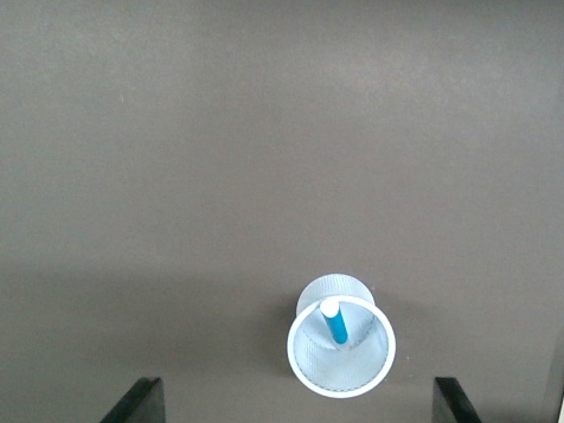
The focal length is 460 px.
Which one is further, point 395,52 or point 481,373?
point 481,373

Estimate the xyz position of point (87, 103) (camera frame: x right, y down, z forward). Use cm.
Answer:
(-18.6, -10.3, 46.0)

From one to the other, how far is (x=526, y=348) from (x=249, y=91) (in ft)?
1.285

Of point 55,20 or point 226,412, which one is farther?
point 226,412

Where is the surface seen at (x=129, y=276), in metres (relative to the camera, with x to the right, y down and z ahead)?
(-0.154, 0.067, 0.478)

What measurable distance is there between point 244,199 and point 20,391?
0.317 meters

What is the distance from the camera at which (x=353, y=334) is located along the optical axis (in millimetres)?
463

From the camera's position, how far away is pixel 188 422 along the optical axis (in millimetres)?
493

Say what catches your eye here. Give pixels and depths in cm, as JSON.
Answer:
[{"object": "cup", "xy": [339, 350], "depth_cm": 45.0}, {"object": "marker", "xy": [334, 322], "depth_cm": 38.7}]

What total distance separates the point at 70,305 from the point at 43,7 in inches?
11.34

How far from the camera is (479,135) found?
17.36 inches

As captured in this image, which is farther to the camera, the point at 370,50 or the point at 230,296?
the point at 230,296

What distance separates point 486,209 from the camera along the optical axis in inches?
17.65

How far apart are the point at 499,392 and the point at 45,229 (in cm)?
50.4

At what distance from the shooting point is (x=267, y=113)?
451mm

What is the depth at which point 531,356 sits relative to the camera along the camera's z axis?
46.3 centimetres

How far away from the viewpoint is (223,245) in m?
0.468

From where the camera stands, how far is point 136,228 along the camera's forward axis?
18.56 inches
